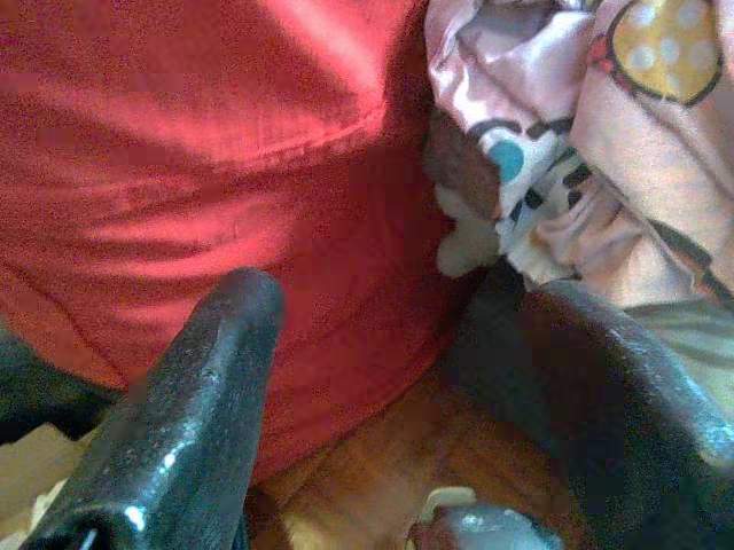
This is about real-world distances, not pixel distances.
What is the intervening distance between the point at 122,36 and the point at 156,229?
103mm

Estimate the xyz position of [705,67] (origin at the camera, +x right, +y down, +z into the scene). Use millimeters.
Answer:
(183, -111, 245)

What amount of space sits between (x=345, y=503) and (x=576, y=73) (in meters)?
0.505

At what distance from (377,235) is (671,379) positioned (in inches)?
15.47

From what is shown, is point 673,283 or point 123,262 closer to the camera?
point 123,262

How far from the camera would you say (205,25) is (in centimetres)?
16.1

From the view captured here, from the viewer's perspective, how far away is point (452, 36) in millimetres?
299

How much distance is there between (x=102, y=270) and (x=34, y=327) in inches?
2.60

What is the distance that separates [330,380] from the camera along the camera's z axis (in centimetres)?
49.1

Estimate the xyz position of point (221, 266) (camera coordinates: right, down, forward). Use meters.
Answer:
(-0.090, -0.005, 0.288)

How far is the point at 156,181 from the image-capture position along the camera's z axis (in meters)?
0.205

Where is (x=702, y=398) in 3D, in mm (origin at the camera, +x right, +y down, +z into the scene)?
(46, 17, 62)

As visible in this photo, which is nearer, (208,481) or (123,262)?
(208,481)

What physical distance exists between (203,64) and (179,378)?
149mm

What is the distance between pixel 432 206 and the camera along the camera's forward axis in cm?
52.3

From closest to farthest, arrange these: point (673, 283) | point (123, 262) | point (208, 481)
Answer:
point (208, 481) → point (123, 262) → point (673, 283)

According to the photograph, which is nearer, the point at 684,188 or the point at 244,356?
the point at 244,356

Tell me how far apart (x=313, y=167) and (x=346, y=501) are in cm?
42.1

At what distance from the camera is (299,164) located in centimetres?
26.7

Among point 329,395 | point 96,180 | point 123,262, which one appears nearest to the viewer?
point 96,180

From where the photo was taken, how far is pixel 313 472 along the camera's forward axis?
56.6 cm

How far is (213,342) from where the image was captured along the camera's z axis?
0.069m

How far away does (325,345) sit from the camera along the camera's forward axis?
451mm
